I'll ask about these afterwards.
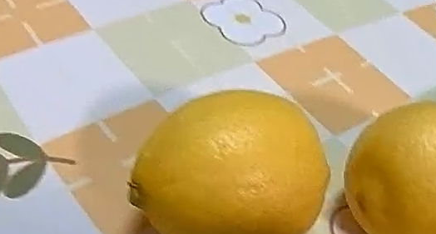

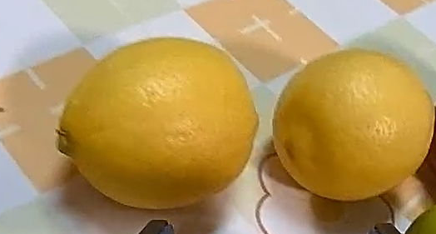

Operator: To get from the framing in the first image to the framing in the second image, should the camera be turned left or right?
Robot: Right.
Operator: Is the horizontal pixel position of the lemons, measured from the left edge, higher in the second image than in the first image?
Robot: No.
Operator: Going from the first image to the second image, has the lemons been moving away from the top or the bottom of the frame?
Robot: The bottom.
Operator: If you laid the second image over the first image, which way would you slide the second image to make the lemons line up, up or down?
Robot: Down.
